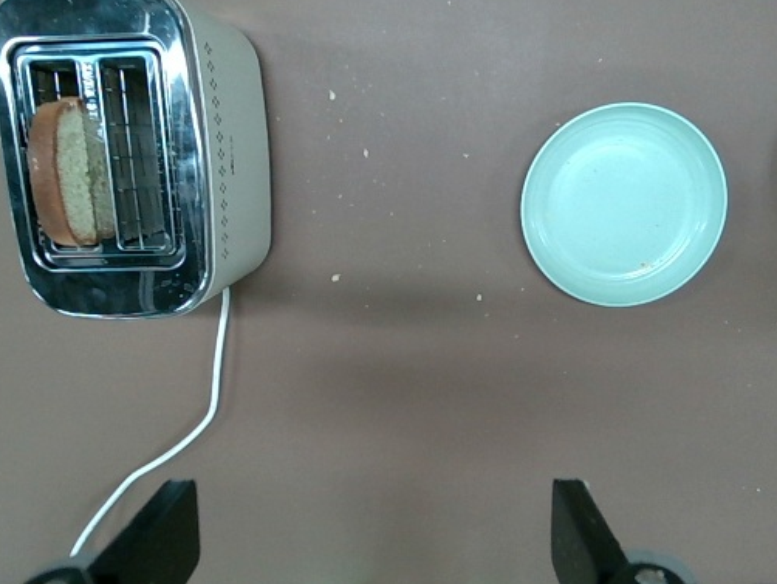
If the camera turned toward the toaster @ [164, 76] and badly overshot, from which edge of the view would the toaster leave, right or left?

Right.

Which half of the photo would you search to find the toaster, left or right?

Left.

